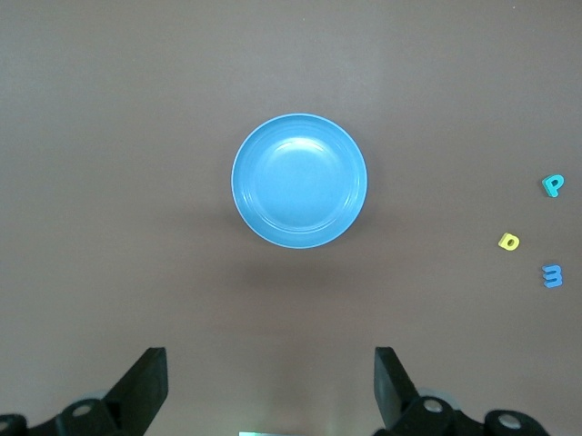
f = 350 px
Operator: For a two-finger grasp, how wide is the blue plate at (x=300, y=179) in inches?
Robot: about 7.8 inches
